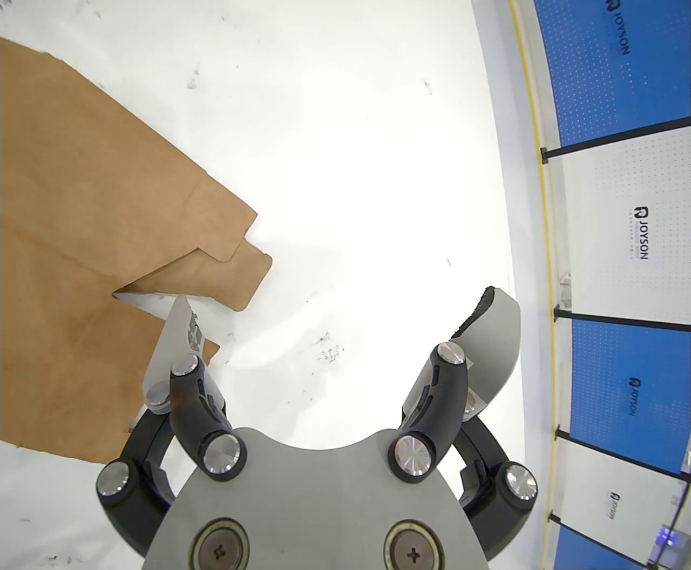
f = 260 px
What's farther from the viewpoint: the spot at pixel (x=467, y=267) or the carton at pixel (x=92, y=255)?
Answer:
spot at pixel (x=467, y=267)
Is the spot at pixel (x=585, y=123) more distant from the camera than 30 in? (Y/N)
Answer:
Y.
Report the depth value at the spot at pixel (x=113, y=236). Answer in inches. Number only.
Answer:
5.0
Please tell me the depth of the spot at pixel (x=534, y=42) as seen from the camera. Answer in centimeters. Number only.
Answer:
183.0
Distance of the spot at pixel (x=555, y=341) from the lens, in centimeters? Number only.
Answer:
239.7
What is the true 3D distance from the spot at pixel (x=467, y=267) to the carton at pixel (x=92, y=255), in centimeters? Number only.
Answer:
32.2
